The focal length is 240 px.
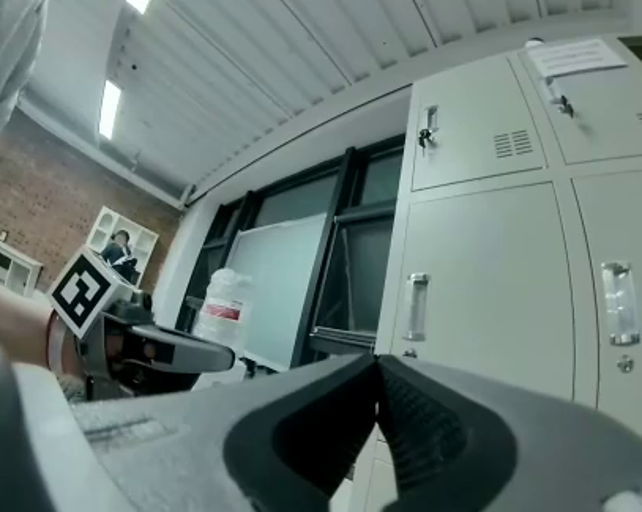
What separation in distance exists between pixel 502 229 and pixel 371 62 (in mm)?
1832

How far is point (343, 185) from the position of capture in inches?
72.60

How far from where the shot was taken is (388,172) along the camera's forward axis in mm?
1812

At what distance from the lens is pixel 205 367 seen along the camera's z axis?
0.231 metres

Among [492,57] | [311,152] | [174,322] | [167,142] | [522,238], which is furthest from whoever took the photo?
[174,322]

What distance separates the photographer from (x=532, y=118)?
0.987 feet

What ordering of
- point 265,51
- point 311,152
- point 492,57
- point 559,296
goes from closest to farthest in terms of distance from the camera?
point 559,296, point 492,57, point 265,51, point 311,152

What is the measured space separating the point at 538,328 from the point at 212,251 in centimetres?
381.8

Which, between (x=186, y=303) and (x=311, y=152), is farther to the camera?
(x=186, y=303)

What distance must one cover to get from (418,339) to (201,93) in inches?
116.70

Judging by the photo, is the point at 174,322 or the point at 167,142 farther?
the point at 174,322

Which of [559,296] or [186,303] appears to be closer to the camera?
[559,296]

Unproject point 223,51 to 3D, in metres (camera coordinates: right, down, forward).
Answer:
(-0.943, -1.713, 1.637)

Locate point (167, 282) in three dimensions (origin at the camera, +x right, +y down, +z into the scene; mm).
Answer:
(-2425, 446, 3629)

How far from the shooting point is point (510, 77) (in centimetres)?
35.9

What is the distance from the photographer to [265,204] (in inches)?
123.68

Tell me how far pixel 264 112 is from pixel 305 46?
35.78 inches

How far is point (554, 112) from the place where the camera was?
0.269 m

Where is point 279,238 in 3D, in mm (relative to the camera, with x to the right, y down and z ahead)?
(-403, -166, 2367)

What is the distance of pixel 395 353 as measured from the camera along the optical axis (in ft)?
1.176

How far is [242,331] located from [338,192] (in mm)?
1180

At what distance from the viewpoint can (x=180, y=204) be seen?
174.24 inches

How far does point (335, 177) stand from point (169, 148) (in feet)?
9.444
